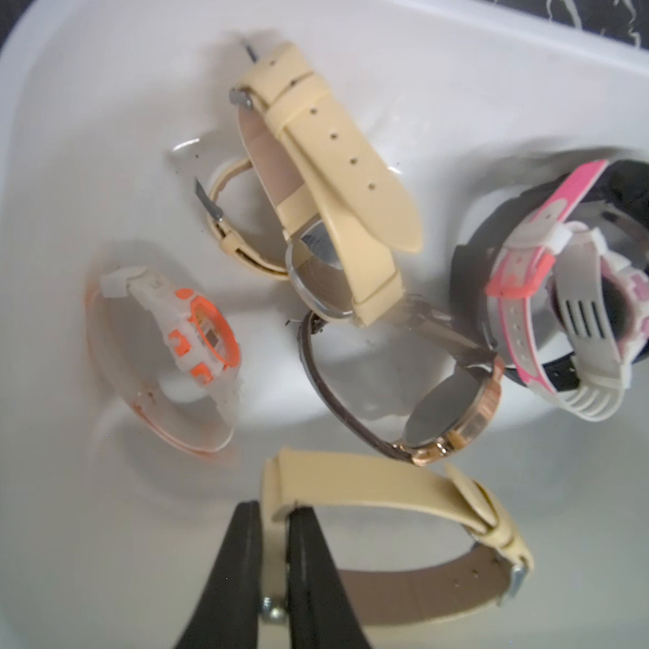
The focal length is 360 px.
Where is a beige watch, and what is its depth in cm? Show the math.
Pixel: (344, 206)
Edges: (243, 77), (394, 304)
Size in pixels = √((394 − 243)² + (304 − 77)²) = 273 px
Real size ≈ 7.1 cm
Depth = focal length × real size ÷ size in pixels = 360 × 7.1 ÷ 273 = 9.4 cm
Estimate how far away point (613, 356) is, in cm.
11.7
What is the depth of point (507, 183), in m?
0.142
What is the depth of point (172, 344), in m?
0.105
